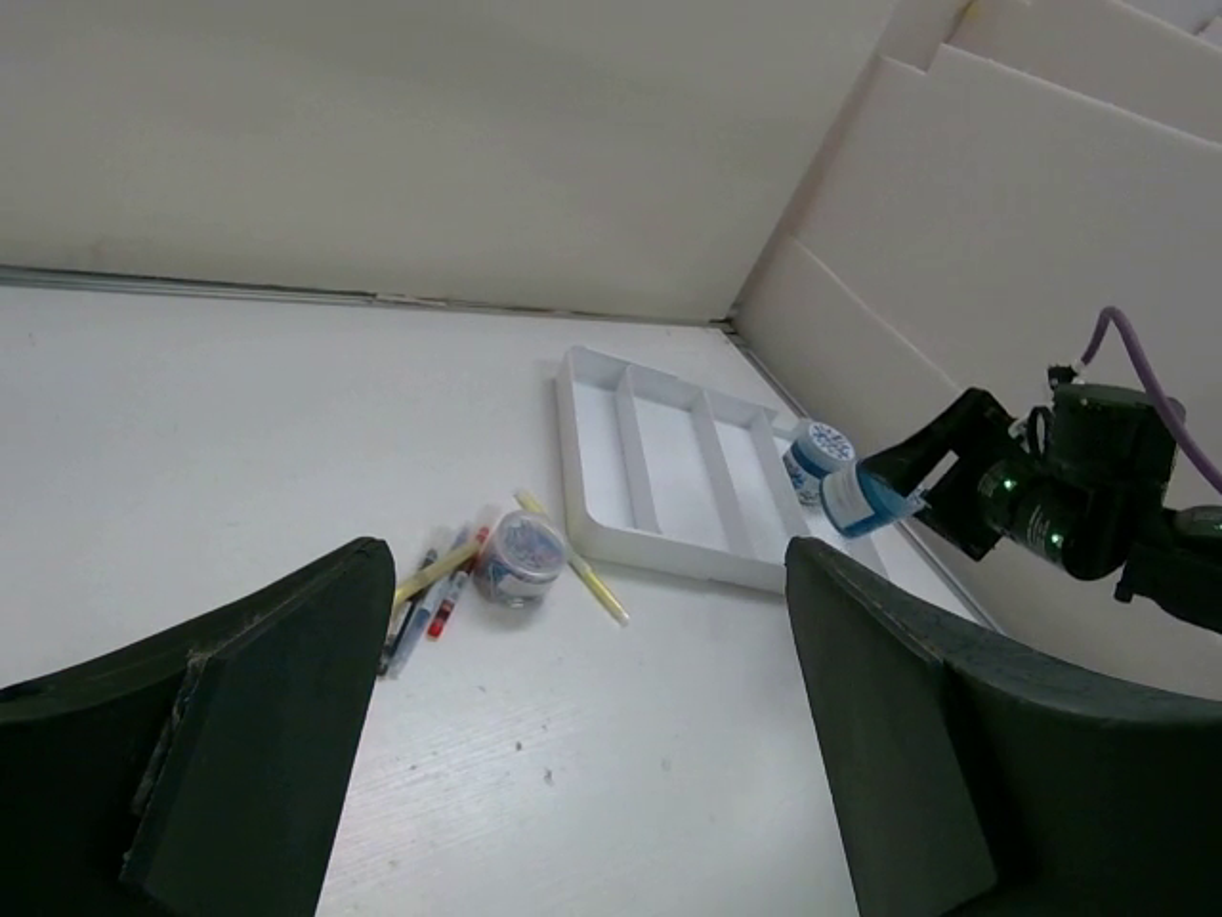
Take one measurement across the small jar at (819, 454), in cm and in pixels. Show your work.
Physical size: about 8.0 cm
Endpoints: (794, 486), (837, 432)
Size in pixels = sqrt((837 - 794)^2 + (486 - 432)^2) = 69 px
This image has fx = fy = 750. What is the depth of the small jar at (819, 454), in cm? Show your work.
Distance from the camera = focal length * physical size / size in pixels = 750 * 8.0 / 69 = 87.0 cm
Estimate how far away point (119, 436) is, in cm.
53.0
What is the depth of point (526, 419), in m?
0.74
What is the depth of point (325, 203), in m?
0.71
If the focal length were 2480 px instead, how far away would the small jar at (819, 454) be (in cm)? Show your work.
Distance from the camera = focal length * physical size / size in pixels = 2480 * 8.0 / 69 = 287.5 cm
